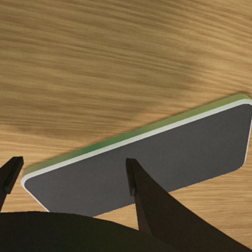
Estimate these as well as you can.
I need to know: is the phone at <157, 149> over 6.8 cm from the camera?
[a] No
[b] Yes
b
depth from camera for the surface at <43, 17>
[a] 15.3 cm
[b] 8.5 cm
b
Is the surface at <234, 162> at a shallower depth than the surface at <240, 106>?
[a] No
[b] Yes
a
